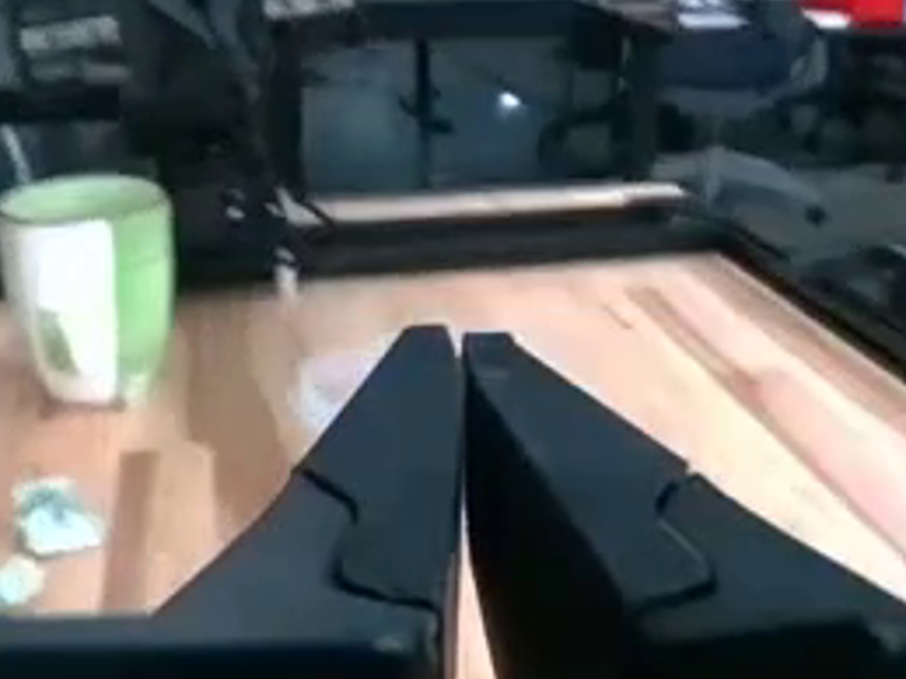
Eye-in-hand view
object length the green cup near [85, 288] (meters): 0.129
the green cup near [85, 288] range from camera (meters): 0.557
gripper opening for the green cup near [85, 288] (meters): 0.084
